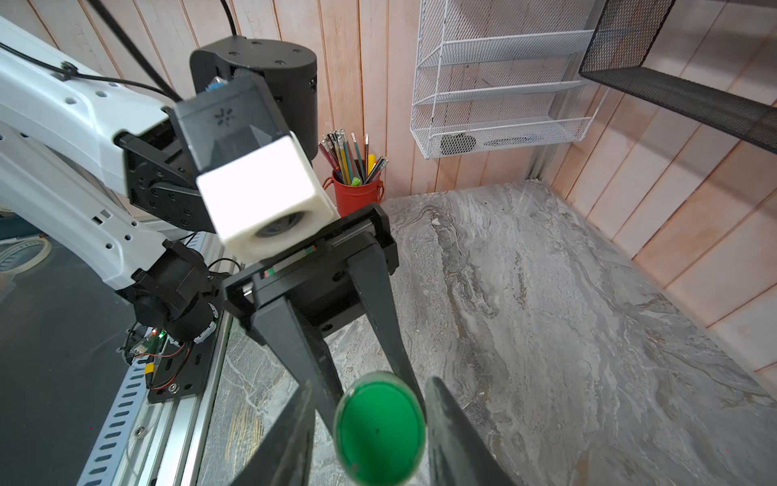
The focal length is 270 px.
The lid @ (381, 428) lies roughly 10 millimeters from the fingertips.
